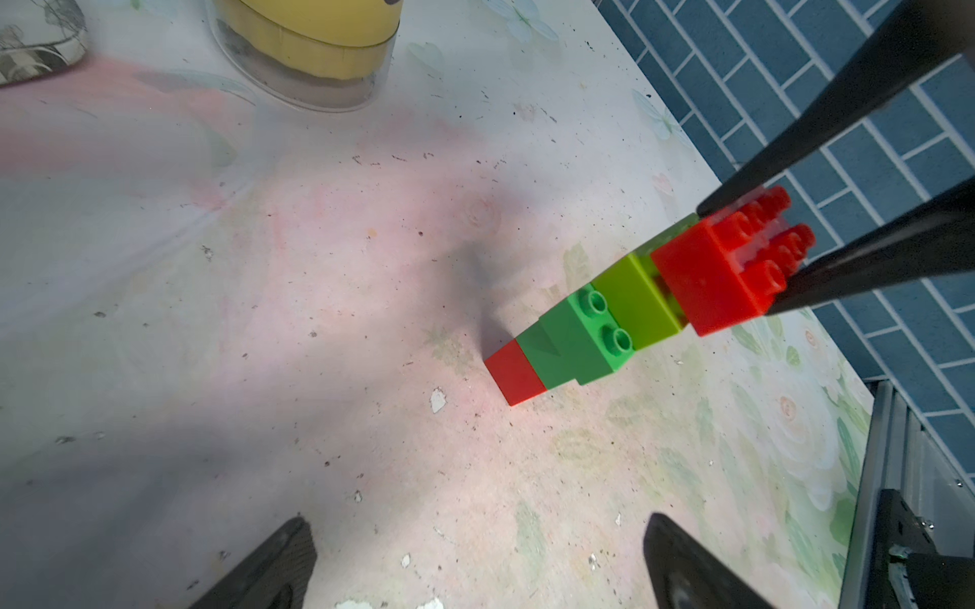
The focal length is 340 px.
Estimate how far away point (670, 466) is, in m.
0.253
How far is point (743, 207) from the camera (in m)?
0.101
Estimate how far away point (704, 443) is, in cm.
27.9
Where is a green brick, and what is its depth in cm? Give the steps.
Position in the image: (645, 309)
Opposite edges: (615, 263), (664, 338)
Apparent size = √((664 - 615)² + (338 - 263)²) = 90 px
Actual size ≈ 3.1 cm
Depth = focal length × actual size / apparent size = 340 × 3.1 / 90 = 11.7 cm
